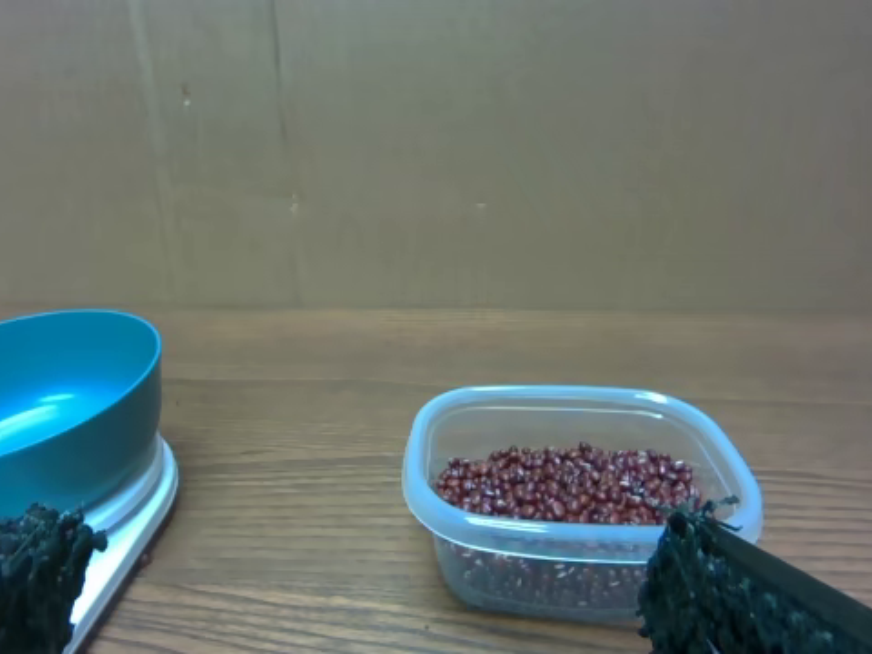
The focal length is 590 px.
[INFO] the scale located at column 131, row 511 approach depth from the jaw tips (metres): 0.19
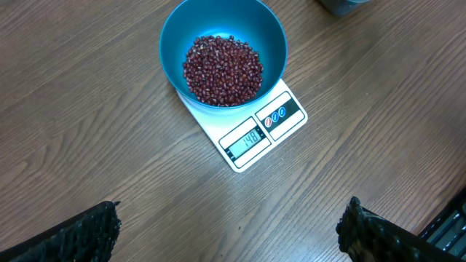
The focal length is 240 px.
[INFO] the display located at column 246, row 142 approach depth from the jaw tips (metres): 0.26
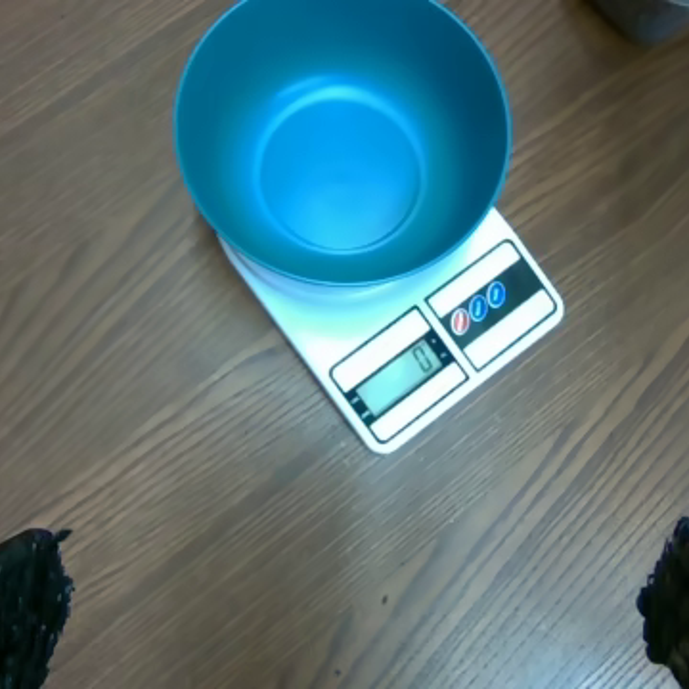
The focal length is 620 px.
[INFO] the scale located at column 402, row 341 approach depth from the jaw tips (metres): 0.27
